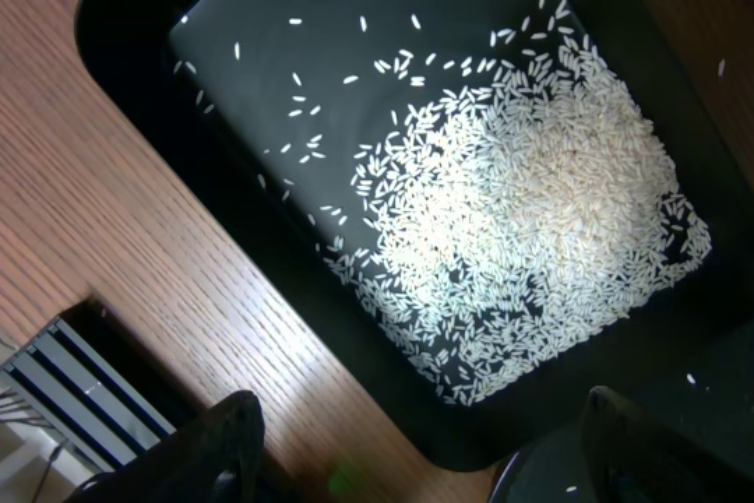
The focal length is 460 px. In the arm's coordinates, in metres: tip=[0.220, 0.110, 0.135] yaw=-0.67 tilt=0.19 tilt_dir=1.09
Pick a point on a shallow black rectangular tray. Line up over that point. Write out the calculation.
Shallow black rectangular tray: pixel (464, 435)
Spot straight below the gripper: (429, 243)
Gap right in the picture ~ 0.021 m
Gap up in the picture ~ -0.104 m
Picture right, in the arm's axes = (cos(yaw), sin(yaw)) = (cos(-0.67), sin(-0.67)) = (0.784, -0.621)
Picture up, in the arm's axes = (-sin(yaw), cos(yaw)) = (0.621, 0.784)
Move = gap right * picture right + gap up * picture up = 0.021 * (0.784, -0.621) + (-0.104) * (0.621, 0.784) = (-0.048, -0.095) m
Goal = tip + move = (0.220, 0.110) + (-0.048, -0.095) = (0.172, 0.015) m
Distance to move = sqrt((-0.048)**2 + (-0.095)**2) = 0.106 m
Lined up already (within 0.02 m)? 0.106 >= 0.02, so no
